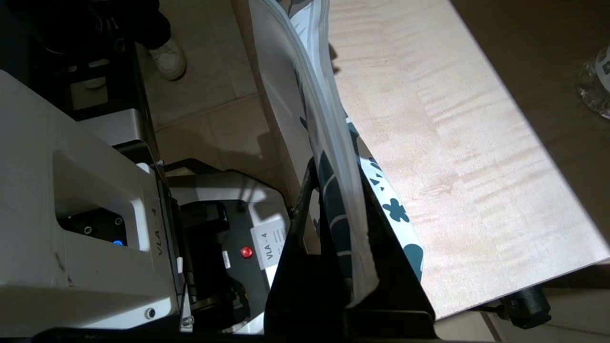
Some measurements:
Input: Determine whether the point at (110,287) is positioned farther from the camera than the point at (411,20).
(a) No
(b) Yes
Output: (a)
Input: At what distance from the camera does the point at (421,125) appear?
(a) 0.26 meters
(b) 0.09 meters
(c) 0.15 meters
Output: (a)
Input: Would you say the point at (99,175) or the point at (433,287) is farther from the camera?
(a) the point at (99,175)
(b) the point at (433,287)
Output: (a)
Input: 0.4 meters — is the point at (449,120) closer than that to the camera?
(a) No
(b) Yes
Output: (b)
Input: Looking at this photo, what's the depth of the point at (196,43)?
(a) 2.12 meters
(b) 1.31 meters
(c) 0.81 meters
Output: (b)
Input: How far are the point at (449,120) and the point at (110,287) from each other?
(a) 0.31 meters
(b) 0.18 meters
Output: (a)
